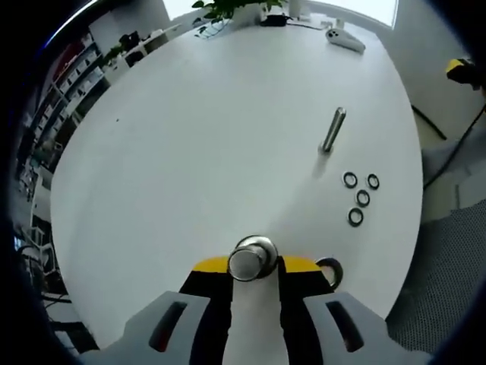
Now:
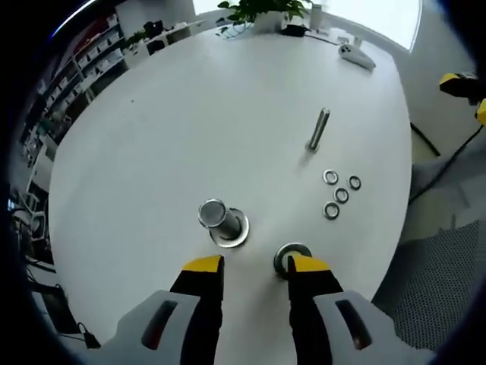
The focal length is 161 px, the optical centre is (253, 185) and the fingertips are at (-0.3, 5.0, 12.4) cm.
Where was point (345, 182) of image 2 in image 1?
[364, 183]
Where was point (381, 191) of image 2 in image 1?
[398, 185]
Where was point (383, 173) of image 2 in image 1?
[397, 166]
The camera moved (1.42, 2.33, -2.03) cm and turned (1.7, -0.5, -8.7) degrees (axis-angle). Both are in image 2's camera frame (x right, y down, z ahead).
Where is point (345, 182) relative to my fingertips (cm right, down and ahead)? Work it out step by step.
In image 1: (364, 183)
Lens distortion: too large to triangulate
Depth ≈ 16.5 cm
Right of the camera ≈ 10.6 cm
Down from the camera ≈ -0.3 cm
From the fingertips = (right, down, depth) - fingertips = (10.6, -0.3, 16.5) - (-0.3, 5.0, 12.4) = (10.9, -5.3, 4.1) cm
Between the fingers? no
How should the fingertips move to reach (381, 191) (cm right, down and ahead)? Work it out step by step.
In image 1: (398, 185)
Lens distortion: too large to triangulate
Depth ≈ 15.8 cm
Right of the camera ≈ 16.3 cm
Down from the camera ≈ 0.7 cm
From the fingertips = (right, down, depth) - fingertips = (16.3, 0.7, 15.8) - (-0.3, 5.0, 12.4) = (16.6, -4.3, 3.4) cm
Between the fingers? no
